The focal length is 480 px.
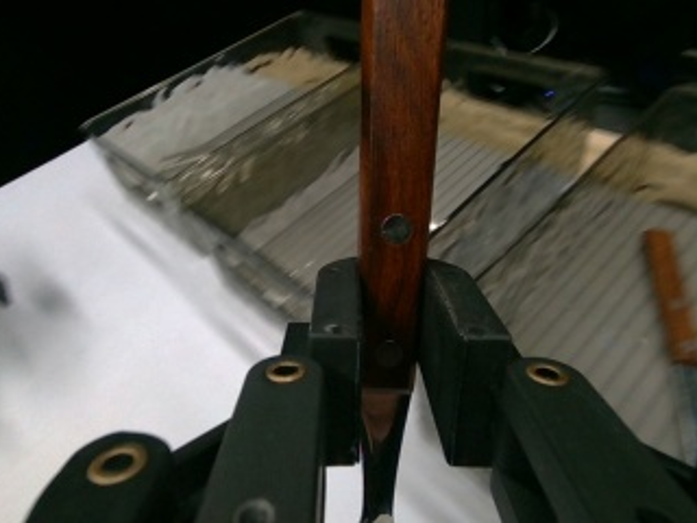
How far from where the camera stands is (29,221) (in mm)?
458

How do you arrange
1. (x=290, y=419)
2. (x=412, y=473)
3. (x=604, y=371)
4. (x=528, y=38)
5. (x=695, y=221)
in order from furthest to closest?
(x=528, y=38)
(x=695, y=221)
(x=604, y=371)
(x=412, y=473)
(x=290, y=419)

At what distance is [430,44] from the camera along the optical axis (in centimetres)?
7.4

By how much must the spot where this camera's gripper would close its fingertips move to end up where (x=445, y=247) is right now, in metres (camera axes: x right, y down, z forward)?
(0.045, -0.014, 0.144)

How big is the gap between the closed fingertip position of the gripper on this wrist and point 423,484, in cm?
15.7

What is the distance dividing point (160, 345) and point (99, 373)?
0.04 m

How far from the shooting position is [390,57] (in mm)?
75

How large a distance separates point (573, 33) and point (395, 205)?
1.74 m

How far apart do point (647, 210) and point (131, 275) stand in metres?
0.39

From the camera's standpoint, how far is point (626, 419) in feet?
0.77

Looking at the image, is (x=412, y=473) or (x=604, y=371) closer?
(x=412, y=473)

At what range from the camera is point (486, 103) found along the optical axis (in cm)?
39.8

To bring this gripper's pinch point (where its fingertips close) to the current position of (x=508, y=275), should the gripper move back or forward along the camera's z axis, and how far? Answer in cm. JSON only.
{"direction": "forward", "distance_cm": 12.9}

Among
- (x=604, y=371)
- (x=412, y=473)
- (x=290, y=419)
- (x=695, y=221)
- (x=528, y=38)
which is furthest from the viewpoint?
(x=528, y=38)

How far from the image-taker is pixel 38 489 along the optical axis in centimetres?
26.4

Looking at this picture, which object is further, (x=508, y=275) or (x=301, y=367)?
(x=508, y=275)

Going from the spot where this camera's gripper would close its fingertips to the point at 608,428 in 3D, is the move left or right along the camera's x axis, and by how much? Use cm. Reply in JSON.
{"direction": "right", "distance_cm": 2.4}

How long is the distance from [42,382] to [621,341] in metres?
0.36

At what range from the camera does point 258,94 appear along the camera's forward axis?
51.7 centimetres

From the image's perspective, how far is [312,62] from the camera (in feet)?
1.75

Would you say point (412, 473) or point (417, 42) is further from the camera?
point (412, 473)

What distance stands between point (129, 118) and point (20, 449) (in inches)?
11.16

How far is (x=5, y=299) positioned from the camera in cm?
31.5

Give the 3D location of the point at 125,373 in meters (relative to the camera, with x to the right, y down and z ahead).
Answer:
(-0.147, 0.074, 0.308)

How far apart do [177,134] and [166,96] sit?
0.121 ft

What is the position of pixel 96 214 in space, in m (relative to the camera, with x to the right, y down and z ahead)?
(-0.239, -0.045, 0.445)

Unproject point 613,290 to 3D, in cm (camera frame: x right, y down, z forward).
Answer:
(16.0, 1.8, 28.7)
